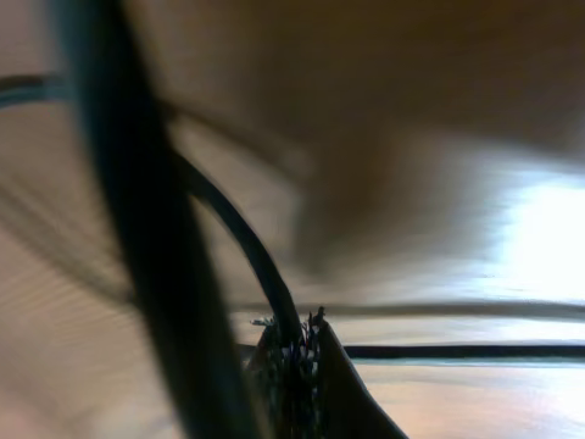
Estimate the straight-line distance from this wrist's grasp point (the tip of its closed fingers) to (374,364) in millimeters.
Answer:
37

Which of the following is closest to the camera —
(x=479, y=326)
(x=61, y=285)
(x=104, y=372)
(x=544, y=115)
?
(x=544, y=115)

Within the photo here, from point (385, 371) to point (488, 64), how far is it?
0.090m

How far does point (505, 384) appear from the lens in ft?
0.336

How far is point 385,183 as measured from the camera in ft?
0.269

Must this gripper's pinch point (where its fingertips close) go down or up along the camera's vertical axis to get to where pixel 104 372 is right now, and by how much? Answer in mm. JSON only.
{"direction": "down", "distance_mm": 53}

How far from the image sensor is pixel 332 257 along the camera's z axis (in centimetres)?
10.0

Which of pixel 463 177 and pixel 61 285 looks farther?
pixel 61 285

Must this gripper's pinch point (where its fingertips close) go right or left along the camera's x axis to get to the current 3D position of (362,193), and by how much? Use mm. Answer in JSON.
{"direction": "right", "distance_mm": 17}

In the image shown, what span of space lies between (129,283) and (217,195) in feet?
0.242

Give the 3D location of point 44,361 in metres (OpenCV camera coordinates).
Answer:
(-0.164, 0.094, 0.257)

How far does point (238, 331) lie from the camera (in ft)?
0.463

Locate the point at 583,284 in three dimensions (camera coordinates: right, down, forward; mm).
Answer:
(57, 13, 78)

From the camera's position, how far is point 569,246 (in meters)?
0.075

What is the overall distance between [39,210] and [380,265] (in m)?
0.127

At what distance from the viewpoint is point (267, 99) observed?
3.19 inches

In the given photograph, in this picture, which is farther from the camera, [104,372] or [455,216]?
[104,372]

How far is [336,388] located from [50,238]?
141 millimetres

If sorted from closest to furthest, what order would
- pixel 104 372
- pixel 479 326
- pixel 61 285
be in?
pixel 479 326, pixel 61 285, pixel 104 372

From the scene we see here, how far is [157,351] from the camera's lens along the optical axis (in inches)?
6.98

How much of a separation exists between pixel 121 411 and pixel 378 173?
0.253 m

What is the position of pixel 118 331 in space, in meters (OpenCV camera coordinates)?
(-0.081, 0.052, 0.182)

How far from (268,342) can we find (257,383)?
2.0 cm

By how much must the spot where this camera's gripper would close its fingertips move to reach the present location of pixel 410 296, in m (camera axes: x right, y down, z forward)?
(0.031, -0.016, 0.002)

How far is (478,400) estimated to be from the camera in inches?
4.34

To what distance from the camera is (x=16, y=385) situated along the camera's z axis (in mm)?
339

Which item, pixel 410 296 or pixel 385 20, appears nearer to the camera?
pixel 385 20
